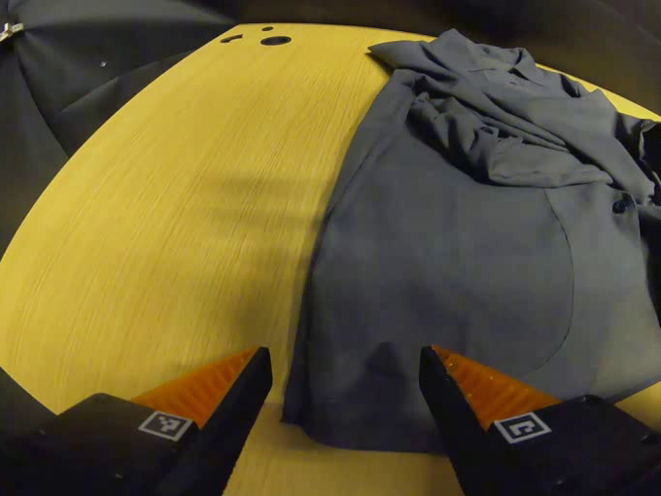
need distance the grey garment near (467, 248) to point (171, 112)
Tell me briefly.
Around 0.356 m.
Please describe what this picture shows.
A dark grey garment with a collar lies partly folded on a yellowish wood-grain table, with two black and orange gripper fingers in the foreground.
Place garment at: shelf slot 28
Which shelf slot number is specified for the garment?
Slot 28.
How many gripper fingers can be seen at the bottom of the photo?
There are two gripper fingers.
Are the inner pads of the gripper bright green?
No, they are orange.
